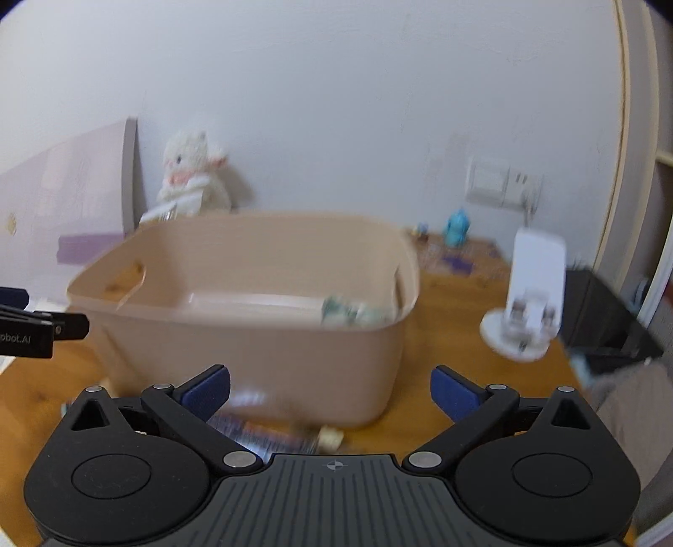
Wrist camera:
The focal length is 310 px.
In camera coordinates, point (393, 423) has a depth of 9.5 in.
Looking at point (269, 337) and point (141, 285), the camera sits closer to point (269, 337).
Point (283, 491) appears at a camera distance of 1.9 in.
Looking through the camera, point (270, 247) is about 14.0 in away.
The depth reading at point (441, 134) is 20.3 in.
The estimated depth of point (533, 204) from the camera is 21.3 in.
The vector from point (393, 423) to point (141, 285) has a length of 11.7 in.
